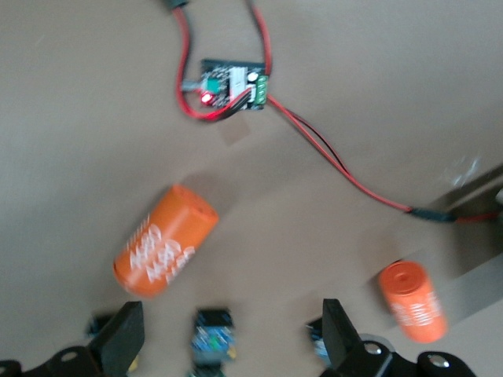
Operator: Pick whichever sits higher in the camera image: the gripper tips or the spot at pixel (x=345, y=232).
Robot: The spot at pixel (x=345, y=232) is higher in the camera image.
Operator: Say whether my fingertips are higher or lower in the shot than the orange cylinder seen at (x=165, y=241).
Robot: The fingertips are lower in the shot.
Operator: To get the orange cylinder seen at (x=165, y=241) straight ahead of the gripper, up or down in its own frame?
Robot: The gripper should go up.
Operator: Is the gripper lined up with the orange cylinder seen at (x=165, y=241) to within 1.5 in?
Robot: No.
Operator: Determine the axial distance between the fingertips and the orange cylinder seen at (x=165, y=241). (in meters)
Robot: 0.062 m more.
